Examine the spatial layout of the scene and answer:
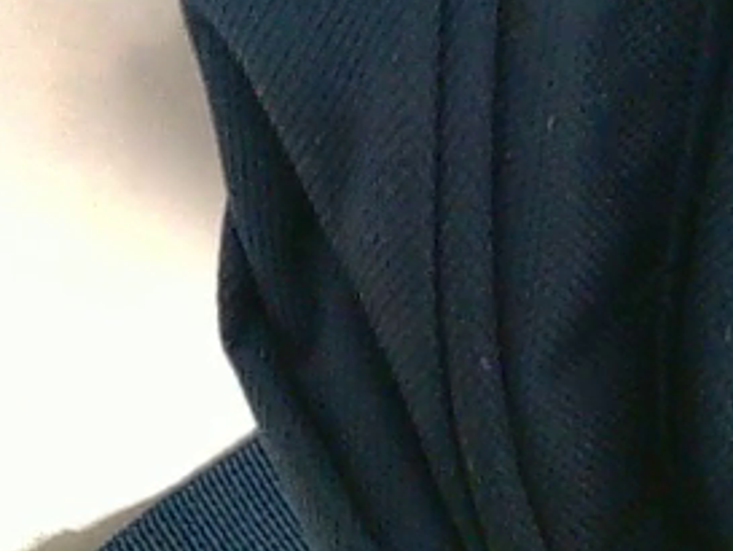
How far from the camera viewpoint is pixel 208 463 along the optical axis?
164mm

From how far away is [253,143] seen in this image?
9.6 cm

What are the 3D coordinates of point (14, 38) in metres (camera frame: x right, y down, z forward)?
(-0.050, -0.034, 0.150)

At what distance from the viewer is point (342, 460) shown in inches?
4.04

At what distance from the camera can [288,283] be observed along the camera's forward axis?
10.0 cm

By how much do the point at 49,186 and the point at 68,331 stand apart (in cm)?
2.1

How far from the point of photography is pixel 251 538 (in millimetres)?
163

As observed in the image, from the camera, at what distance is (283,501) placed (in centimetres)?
16.4

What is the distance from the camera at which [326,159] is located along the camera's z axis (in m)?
0.093

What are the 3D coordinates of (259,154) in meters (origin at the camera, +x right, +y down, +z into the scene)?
(-0.010, -0.011, 0.097)

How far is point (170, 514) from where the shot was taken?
0.161 meters

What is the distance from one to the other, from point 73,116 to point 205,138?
0.019 m

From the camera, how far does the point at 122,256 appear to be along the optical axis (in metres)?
0.157

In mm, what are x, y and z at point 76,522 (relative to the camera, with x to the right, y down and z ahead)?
(-43, 36, 162)
